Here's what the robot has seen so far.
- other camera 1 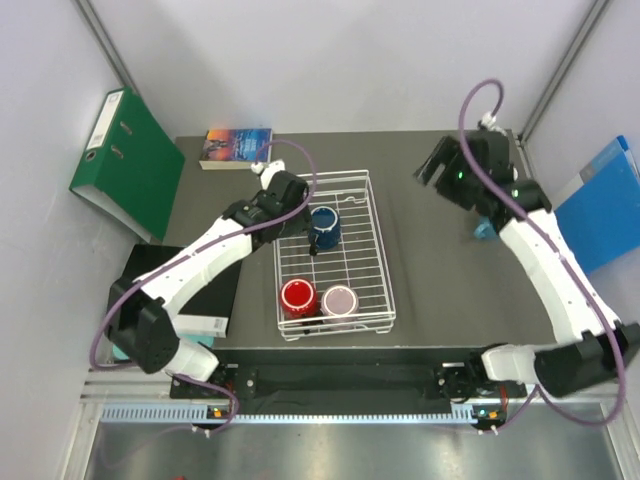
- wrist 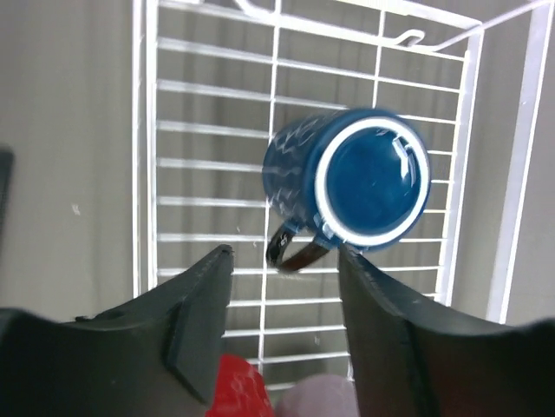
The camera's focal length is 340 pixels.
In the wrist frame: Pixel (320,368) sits 34.8 cm from the camera.
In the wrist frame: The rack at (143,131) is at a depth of 26.9 cm.
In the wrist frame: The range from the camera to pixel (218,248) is 14.0 cm.
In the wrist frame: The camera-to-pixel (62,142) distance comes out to 25.5 cm.
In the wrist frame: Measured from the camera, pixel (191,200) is 28.7 cm away.
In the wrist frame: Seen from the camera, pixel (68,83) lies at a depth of 25.0 cm.
